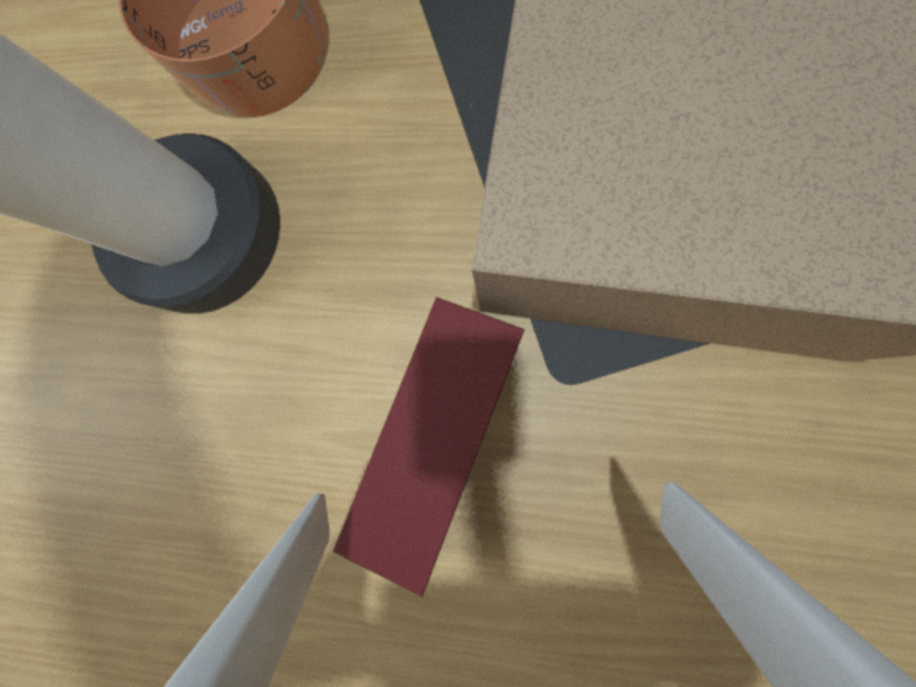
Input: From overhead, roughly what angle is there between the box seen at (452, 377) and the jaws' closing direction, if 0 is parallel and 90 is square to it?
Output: About 67°.
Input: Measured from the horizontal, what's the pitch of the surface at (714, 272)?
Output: About 0°.
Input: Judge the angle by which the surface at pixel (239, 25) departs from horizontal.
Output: About 0°.
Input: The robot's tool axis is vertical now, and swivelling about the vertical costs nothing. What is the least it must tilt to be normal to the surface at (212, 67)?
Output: About 89°.
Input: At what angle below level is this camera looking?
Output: About 80°.
